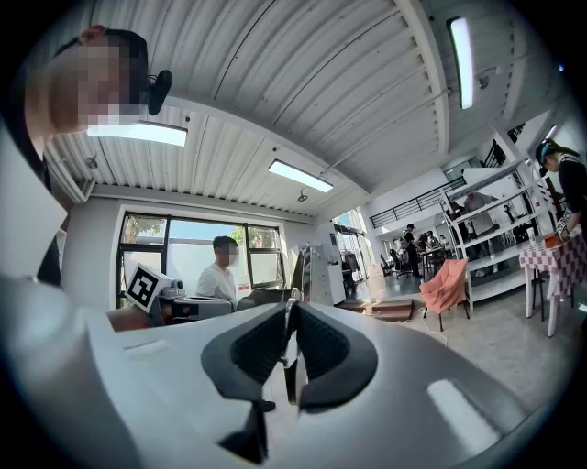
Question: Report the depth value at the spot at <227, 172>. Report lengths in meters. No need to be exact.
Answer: 2.0 m.

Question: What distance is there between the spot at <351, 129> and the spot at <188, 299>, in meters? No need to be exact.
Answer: 2.3 m.

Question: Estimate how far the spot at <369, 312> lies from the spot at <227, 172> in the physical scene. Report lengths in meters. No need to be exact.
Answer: 3.7 m.

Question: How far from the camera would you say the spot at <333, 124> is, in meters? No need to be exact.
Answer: 1.4 m.

